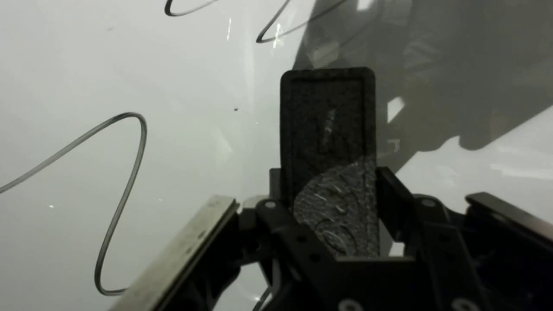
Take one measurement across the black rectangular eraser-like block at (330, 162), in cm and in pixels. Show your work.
Real size ≈ 4.6 cm
Opposite edges: (281, 164), (375, 162)
Size in the image = √((375 − 281)² + (164 − 162)²) = 94 px
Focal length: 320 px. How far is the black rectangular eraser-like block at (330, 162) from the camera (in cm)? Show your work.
Distance = focal length × real size / size in the image = 320 × 4.6 / 94 = 15.7 cm
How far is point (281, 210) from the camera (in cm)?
11.9
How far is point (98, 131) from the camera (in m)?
0.23
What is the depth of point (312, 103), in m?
0.16
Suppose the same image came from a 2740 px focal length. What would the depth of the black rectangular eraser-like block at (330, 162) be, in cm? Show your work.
Distance = focal length × real size / size in the image = 2740 × 4.6 / 94 = 134.1 cm
